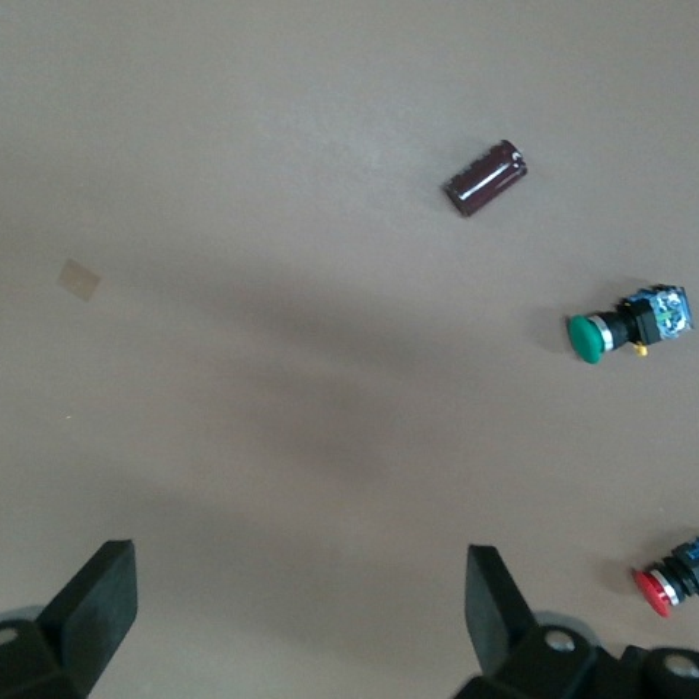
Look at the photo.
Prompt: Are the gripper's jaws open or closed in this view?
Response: Open

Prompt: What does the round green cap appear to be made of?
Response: Plastic

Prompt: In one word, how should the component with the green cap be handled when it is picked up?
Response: Gently

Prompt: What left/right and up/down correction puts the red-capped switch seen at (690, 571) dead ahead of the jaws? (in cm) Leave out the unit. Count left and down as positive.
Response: [-29.6, +15.1]

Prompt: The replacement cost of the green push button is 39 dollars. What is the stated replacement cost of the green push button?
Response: 39 dollars

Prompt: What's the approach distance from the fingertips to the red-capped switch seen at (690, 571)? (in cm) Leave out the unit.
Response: 27.0

